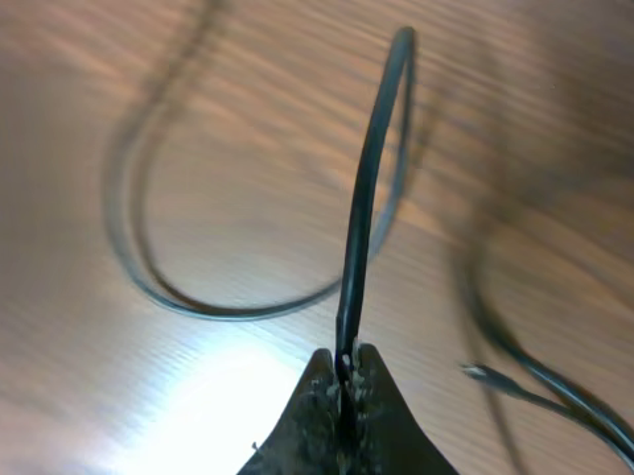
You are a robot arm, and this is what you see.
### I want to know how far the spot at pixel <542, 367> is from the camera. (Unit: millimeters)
It's about 210 mm away.

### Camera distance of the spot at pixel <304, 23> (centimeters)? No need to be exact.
Somewhere near 25 cm.

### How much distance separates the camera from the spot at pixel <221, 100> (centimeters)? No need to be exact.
Estimated at 26 cm.

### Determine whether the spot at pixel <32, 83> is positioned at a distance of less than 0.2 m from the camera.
No.

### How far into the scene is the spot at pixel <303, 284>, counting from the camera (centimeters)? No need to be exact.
Approximately 24 cm.

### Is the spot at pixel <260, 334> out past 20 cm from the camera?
Yes.

